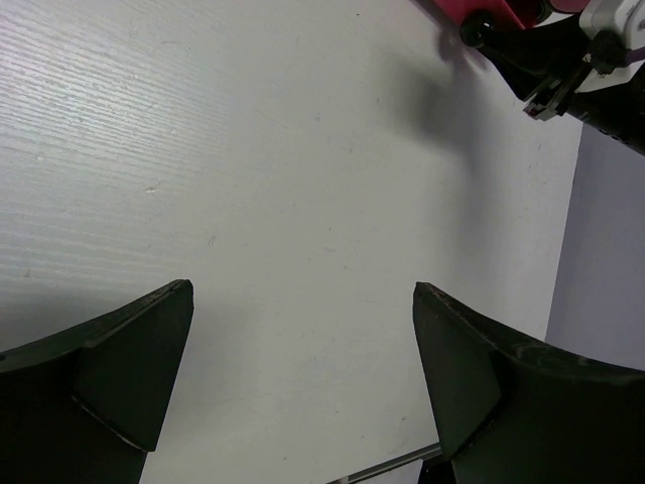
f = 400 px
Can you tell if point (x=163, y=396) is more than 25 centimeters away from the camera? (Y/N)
N
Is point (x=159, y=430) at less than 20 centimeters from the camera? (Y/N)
Y
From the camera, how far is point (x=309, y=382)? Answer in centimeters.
Estimated at 32.6 centimeters.
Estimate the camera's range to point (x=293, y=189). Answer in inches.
Somewhere near 11.5 inches.
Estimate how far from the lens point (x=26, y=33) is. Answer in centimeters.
Close to 18.1 centimeters.
